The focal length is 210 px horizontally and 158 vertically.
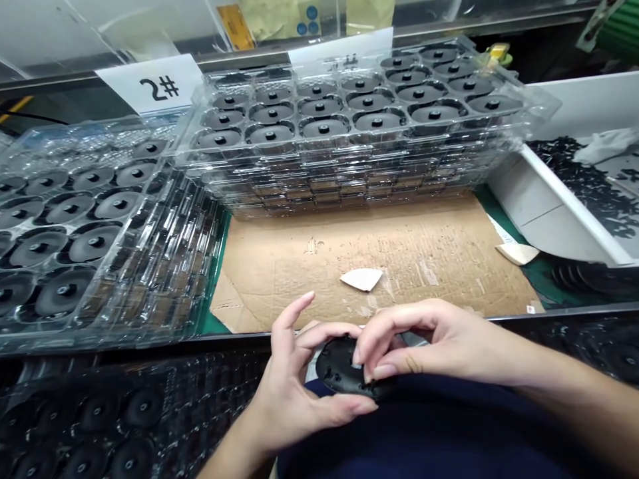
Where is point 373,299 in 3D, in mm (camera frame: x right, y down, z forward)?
(87, 126, 323)

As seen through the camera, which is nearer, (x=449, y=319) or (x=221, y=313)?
(x=449, y=319)

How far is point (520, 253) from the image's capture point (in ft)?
1.040

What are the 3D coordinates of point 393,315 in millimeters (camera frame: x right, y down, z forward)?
(51, 70, 141)

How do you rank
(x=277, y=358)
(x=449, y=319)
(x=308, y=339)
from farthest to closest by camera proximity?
(x=308, y=339)
(x=277, y=358)
(x=449, y=319)

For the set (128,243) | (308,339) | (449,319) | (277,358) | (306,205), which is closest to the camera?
(449,319)

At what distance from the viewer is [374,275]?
330mm

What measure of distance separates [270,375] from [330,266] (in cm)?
22.3

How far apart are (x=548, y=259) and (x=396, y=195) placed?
274mm

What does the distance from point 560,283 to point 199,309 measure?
55.2 cm

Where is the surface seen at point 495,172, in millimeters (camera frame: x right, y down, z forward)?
(324, -163, 361)

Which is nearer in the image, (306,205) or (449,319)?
(449,319)

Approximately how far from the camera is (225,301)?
1.141 ft

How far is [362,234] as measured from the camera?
0.383 meters

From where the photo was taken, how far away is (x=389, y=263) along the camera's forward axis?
0.347m

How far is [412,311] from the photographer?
14.1 cm

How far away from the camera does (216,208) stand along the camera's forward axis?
1.366 feet

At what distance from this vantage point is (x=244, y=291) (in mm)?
360

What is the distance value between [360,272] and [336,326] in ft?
0.544

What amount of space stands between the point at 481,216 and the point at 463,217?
0.108 ft

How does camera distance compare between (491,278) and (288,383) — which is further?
(491,278)

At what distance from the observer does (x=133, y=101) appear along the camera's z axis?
511mm

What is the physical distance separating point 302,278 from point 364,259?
0.113 metres
